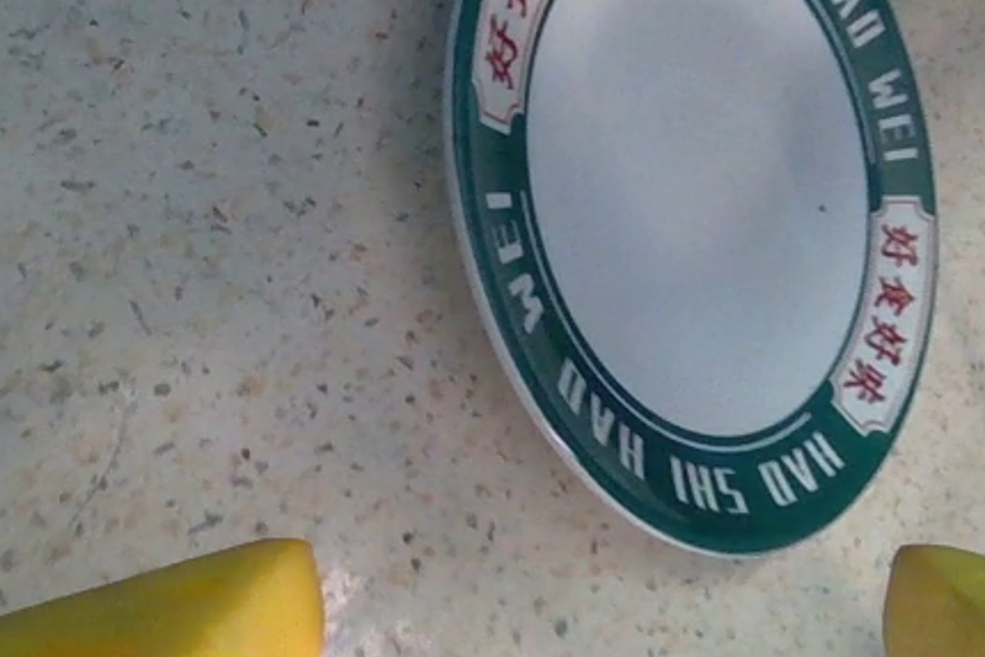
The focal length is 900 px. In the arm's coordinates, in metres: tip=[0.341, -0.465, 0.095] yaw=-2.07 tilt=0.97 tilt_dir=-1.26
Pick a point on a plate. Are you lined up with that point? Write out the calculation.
Plate: at (692, 175)
Spot straight below the gripper: (274, 523)
Offset right in the image ≈ 0.105 m
Offset up in the image ≈ 0.079 m
Image right, in the arm's axes = (cos(yaw), sin(yaw)) = (cos(-2.07), sin(-2.07)) = (-0.479, -0.878)
Image up, in the arm's axes = (-sin(yaw), cos(yaw)) = (0.878, -0.479)
Move = offset right × image right + offset up × image up = 0.105 × (-0.479, -0.878) + 0.079 × (0.878, -0.479) = (0.019, -0.130) m
New position = tip + move = (0.341, -0.465) + (0.019, -0.130) = (0.360, -0.595) m
Length of the move = √(0.019² + (-0.130)²) = 0.131 m
Lined up (within 0.02 m)? 0.131 ≥ 0.02, so no
